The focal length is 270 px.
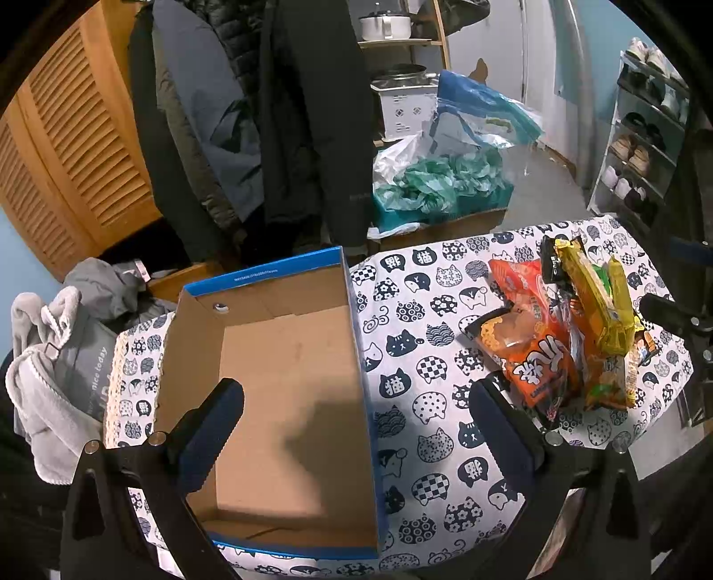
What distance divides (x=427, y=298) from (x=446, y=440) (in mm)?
193

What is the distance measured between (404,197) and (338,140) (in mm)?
172

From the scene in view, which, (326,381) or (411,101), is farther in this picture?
(411,101)

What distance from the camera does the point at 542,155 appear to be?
1.281m

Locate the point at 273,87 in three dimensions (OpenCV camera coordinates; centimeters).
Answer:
(-16.1, -42.1, 40.2)

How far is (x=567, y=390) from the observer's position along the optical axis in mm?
220

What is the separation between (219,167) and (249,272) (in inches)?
12.69

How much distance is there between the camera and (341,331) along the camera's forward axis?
1.207 ft

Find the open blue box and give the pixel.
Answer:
[357, 321]

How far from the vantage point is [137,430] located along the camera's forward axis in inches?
12.45

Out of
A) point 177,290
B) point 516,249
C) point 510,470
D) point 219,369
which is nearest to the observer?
point 510,470

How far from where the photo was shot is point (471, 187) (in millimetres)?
479

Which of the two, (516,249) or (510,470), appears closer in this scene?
(510,470)

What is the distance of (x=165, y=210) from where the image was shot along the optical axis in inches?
19.77

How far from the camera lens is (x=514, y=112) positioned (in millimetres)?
344

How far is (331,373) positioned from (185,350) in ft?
0.636

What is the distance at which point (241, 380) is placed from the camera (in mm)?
348

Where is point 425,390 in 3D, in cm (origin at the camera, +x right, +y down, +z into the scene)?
(8.1, 10.2, 29.2)
